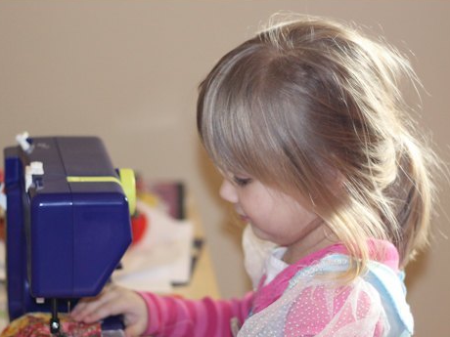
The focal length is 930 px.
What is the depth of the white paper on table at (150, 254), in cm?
170.7
